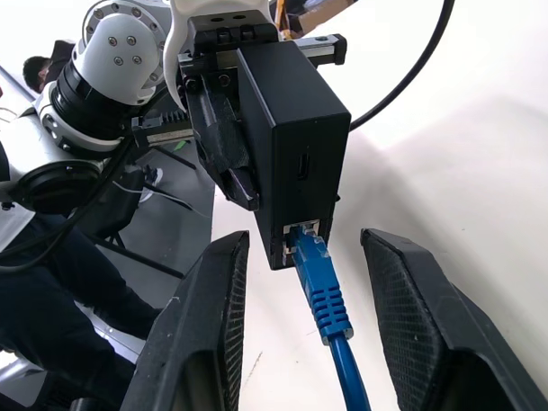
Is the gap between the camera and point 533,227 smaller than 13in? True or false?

true

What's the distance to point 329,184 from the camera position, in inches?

4.0in

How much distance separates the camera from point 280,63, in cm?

10.6cm

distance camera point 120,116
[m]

0.242m

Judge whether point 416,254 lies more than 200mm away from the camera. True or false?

false

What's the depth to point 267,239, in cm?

11.6cm

